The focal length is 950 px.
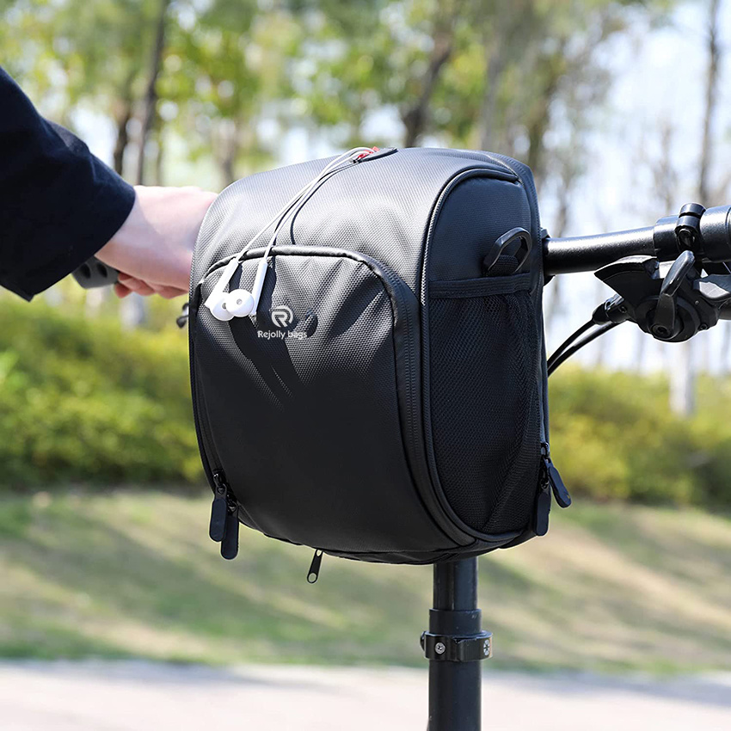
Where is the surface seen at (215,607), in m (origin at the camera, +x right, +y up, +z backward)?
(-0.88, -1.42, -5.54)

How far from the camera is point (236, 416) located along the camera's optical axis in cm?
97

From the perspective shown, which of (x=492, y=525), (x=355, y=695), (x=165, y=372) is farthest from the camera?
(x=165, y=372)

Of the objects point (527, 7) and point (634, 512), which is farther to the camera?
point (527, 7)

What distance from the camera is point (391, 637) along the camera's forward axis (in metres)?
5.46

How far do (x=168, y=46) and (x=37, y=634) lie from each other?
344 inches

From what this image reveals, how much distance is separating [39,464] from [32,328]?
155 cm

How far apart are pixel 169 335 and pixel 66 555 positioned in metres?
3.24

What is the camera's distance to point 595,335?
110 cm

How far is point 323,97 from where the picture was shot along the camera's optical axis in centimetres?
1375

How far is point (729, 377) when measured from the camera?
18.9 meters

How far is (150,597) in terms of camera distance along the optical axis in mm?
5461

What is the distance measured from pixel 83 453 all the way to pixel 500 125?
30.4ft

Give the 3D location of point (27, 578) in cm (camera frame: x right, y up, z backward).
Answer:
(-194, -123, -545)

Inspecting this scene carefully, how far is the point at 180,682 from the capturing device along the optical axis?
3639 millimetres

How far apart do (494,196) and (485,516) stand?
0.32 metres

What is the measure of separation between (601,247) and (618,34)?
44.0ft

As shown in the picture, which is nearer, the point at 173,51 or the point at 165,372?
the point at 165,372

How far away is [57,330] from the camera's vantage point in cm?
783

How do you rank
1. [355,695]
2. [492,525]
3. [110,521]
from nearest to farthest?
[492,525]
[355,695]
[110,521]

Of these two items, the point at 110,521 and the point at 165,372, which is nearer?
the point at 110,521

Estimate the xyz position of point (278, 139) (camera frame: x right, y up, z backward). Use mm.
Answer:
(-1514, 3915, -16406)

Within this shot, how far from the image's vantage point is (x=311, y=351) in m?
0.90
